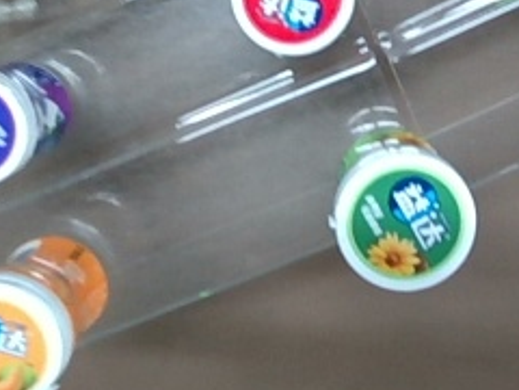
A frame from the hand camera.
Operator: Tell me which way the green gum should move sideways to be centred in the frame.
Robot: left
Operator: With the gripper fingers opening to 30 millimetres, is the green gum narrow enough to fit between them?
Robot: no
